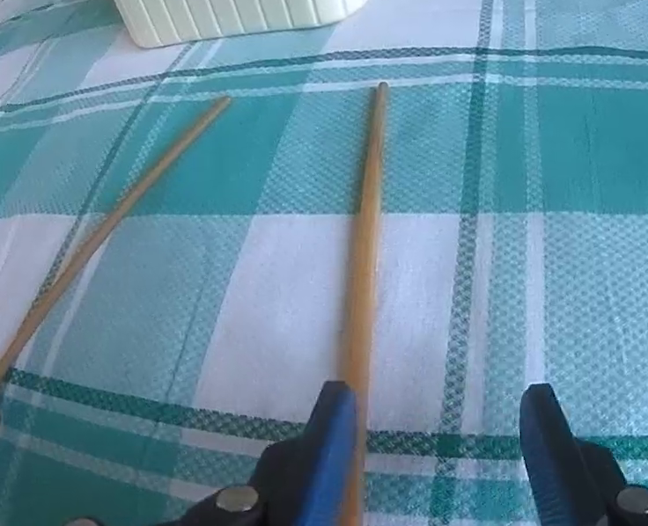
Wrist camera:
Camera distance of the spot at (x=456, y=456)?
About 13.3cm

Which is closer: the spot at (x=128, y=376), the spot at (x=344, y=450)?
The spot at (x=344, y=450)

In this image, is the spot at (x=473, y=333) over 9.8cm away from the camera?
Yes

